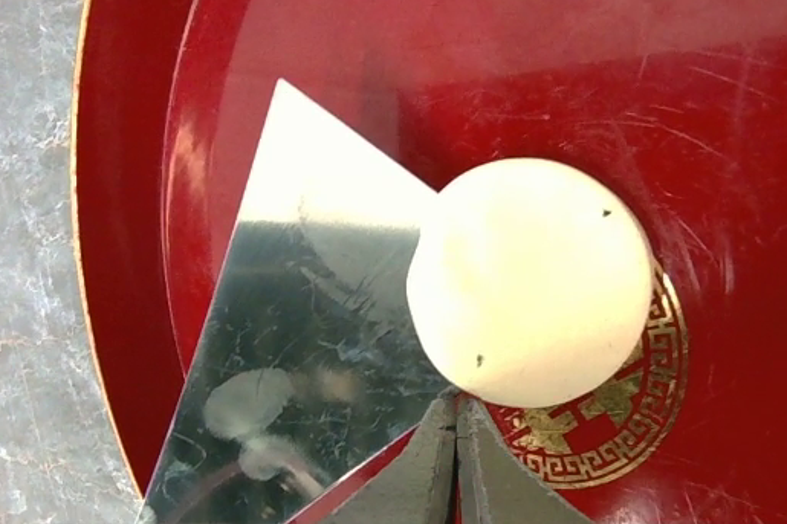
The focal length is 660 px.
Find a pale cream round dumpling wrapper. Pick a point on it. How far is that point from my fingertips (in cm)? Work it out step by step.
Where the fingertips would meet: at (459, 413), depth ≈ 14.9 cm
Pale cream round dumpling wrapper: at (527, 287), depth ≈ 13.6 cm
Ahead = object depth - fingertip depth = 13.6 - 14.9 = -1.3 cm
Right of the fingertips ≈ 1.4 cm
Down from the fingertips ≈ -2.7 cm
Straight-line distance = √(ahead² + right² + down²) = √((-1.3)² + 1.4² + (-2.7)²) = 3.3 cm
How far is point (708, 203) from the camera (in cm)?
12.6
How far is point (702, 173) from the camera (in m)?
0.126
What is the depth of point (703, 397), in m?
0.136
